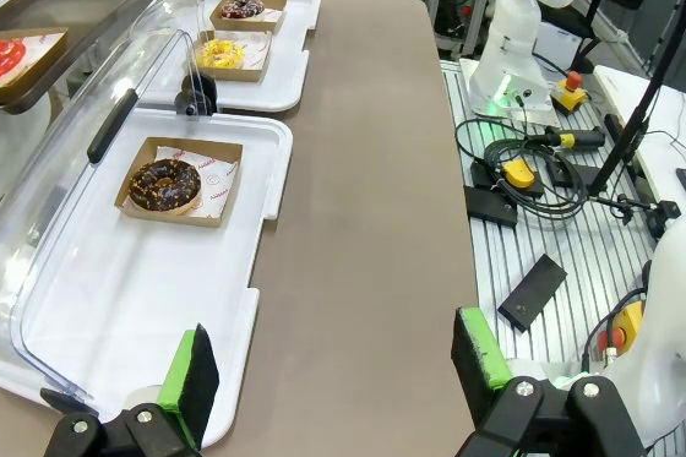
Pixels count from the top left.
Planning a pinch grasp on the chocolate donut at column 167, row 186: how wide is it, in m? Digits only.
0.090
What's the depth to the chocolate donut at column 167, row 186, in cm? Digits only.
54.9
